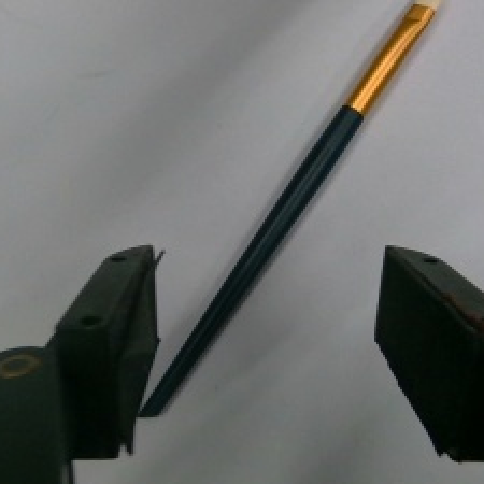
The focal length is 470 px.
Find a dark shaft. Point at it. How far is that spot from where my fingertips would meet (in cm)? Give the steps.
Where the fingertips would meet: pixel (264, 289), depth ≈ 11.4 cm
Dark shaft: pixel (317, 166), depth ≈ 13.5 cm
Ahead = object depth − fingertip depth = 13.5 − 11.4 = 2.1 cm
Right of the fingertips ≈ 1.7 cm
Down from the fingertips ≈ -3.4 cm
Straight-line distance = √(ahead² + right² + down²) = √(2.1² + 1.7² + (-3.4)²) = 4.3 cm
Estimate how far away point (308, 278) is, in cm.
13.8
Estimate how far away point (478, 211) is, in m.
0.14
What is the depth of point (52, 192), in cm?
14.2
